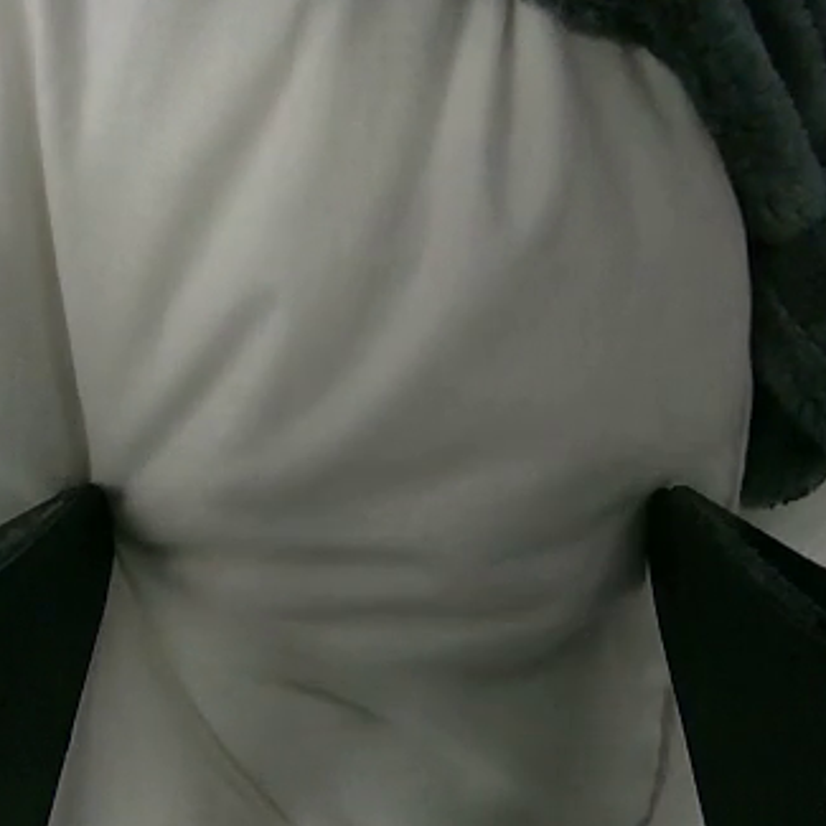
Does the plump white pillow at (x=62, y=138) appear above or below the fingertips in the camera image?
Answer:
above
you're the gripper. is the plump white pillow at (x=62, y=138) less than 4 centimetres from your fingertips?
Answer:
no
